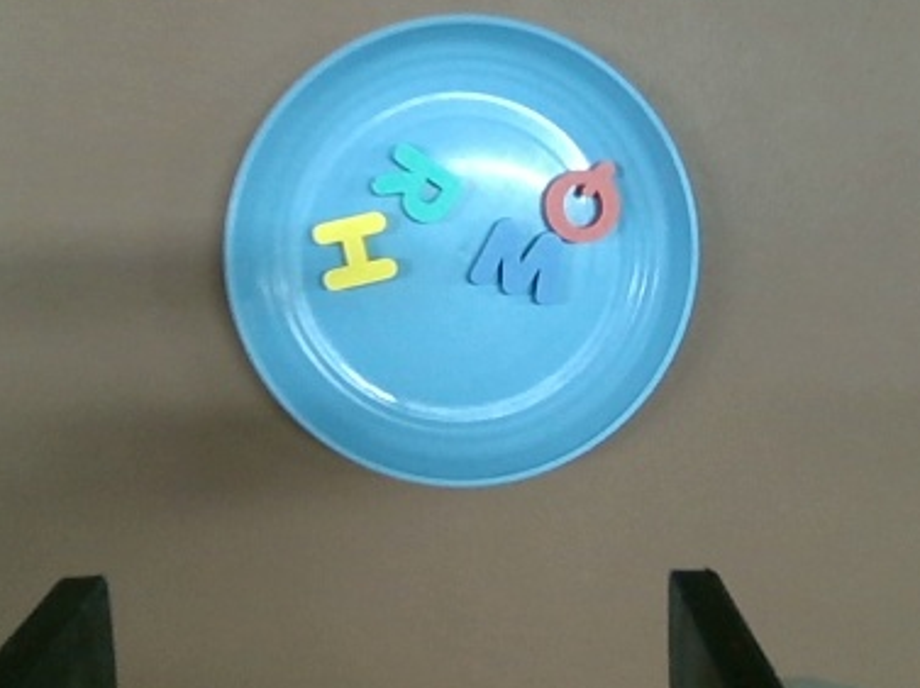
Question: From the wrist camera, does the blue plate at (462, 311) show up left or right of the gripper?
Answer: Right.

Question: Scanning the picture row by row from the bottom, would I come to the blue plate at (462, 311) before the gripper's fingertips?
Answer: No.

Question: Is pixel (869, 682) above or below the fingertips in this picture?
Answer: Below.

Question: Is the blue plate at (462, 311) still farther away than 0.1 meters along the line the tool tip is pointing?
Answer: Yes.

